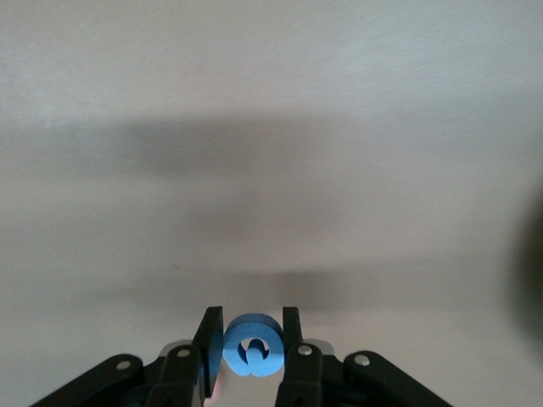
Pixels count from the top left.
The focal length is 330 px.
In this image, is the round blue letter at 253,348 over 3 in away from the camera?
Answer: yep
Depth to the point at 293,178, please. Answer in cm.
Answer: 17.8 cm
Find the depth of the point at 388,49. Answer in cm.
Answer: 15.8 cm
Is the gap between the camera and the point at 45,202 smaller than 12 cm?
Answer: nope
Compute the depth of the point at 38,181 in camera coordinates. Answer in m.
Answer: 0.188 m
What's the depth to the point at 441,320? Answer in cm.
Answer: 19.6 cm
